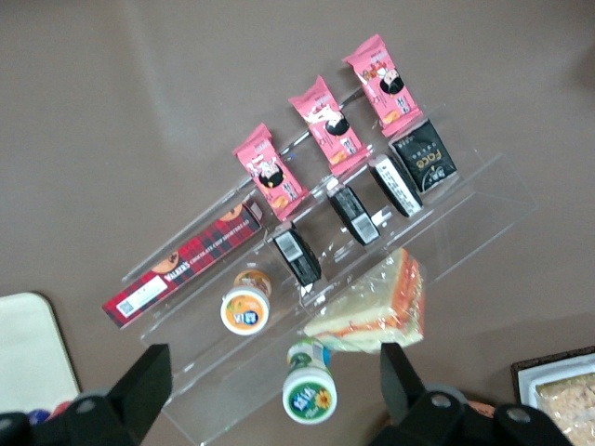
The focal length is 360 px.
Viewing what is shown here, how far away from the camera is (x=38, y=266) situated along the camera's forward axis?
577mm

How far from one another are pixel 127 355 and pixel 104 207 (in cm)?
25.4

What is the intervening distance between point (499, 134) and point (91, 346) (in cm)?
74.4

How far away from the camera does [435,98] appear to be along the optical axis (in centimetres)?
53.2

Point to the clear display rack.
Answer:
[464, 218]

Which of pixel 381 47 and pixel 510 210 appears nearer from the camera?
pixel 381 47

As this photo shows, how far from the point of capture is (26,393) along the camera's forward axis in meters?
0.613

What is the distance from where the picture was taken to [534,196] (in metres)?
0.557

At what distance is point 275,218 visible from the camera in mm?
539

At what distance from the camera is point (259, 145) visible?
479mm

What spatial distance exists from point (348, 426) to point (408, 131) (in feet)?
1.685

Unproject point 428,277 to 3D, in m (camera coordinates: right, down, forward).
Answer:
(0.205, 0.088, 0.581)

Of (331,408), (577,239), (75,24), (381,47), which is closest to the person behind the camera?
(331,408)

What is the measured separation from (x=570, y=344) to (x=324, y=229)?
46.3 cm

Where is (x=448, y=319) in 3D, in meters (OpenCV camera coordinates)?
(0.245, 0.160, 0.594)

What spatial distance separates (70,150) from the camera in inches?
21.47

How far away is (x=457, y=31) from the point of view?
1.691 feet

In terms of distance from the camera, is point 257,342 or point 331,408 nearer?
point 331,408
